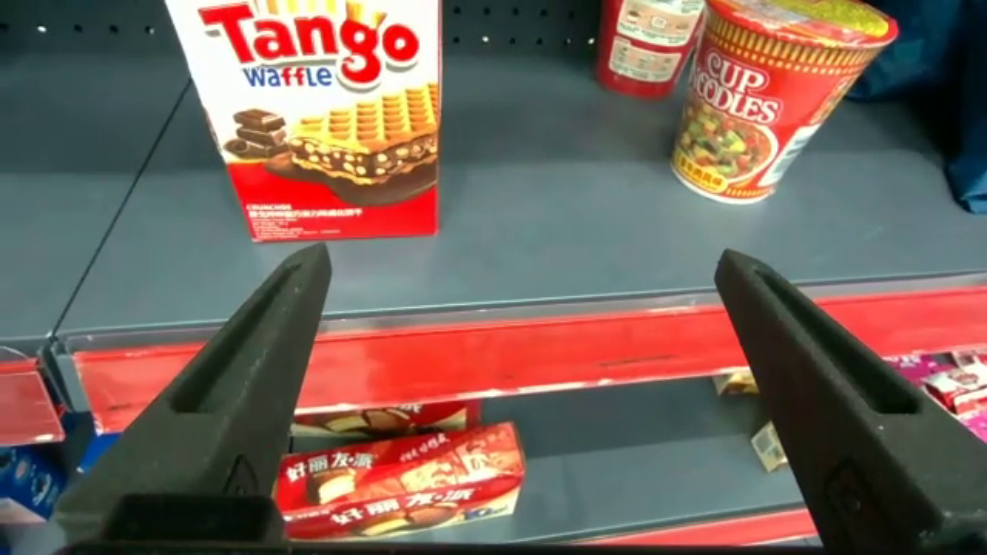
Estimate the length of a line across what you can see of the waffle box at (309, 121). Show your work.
Real span: about 10.4 cm
Edges: (208, 121), (440, 121)
Apparent span = 440 - 208 = 232 px
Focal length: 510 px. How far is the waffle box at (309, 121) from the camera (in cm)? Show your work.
Depth = focal length * real span / apparent span = 510 * 10.4 / 232 = 22.9 cm
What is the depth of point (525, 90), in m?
0.430
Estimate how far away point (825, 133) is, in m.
0.417
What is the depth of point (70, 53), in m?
0.408
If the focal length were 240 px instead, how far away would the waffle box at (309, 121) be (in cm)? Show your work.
Depth = focal length * real span / apparent span = 240 * 10.4 / 232 = 10.8 cm
